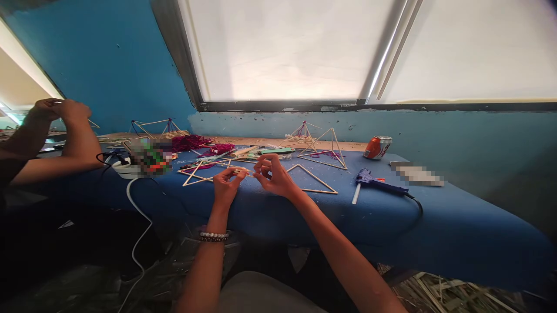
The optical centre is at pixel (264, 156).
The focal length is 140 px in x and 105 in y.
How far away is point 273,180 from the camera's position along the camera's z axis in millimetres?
296

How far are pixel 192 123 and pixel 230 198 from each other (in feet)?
3.00

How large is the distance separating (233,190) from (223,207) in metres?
0.05

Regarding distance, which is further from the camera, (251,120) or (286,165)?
(251,120)

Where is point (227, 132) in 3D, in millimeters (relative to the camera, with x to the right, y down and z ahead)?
(-260, -223, 982)

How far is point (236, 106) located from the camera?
0.86 metres

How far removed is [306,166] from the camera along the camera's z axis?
50.3cm

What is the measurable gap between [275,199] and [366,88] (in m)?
0.82

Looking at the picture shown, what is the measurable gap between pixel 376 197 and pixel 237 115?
34.01 inches

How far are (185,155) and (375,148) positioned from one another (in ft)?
2.59

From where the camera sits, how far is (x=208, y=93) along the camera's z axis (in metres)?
0.84

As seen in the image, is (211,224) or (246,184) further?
(246,184)

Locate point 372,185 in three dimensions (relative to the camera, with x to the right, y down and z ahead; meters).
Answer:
(0.289, 0.102, 0.369)

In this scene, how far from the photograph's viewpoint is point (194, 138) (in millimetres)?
740

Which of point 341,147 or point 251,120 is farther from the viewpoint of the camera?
point 251,120

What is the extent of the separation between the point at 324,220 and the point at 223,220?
0.22m

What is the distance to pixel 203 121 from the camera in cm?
97.9

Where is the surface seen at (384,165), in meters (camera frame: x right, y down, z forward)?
(0.441, 0.045, 0.507)

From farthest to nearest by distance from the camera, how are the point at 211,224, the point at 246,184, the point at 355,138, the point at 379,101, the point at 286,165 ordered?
the point at 355,138 → the point at 379,101 → the point at 286,165 → the point at 246,184 → the point at 211,224

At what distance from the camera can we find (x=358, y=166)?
1.640 ft

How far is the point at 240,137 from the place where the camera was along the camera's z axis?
980 mm

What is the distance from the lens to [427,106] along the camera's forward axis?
65.9 centimetres

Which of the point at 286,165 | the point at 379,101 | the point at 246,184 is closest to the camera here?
the point at 246,184
